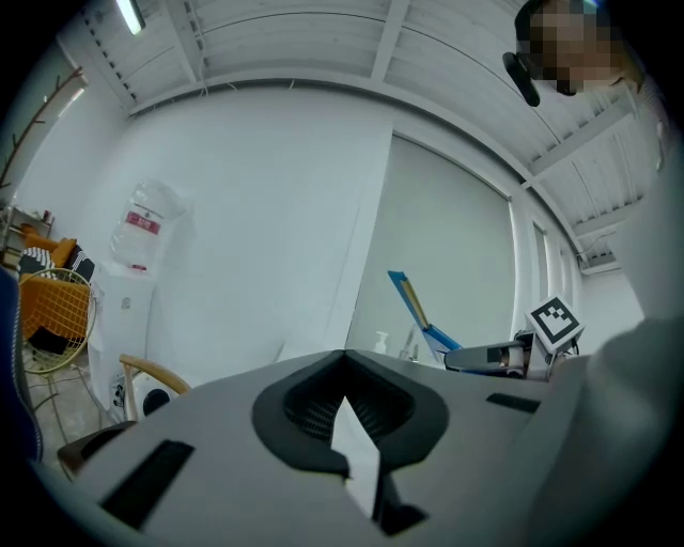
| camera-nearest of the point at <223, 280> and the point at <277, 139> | The point at <223, 280>. |
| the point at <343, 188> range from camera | 78.3 centimeters. |
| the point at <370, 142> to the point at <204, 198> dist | 105.4 centimeters. |
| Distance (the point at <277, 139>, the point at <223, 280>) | 89.6 centimeters. |
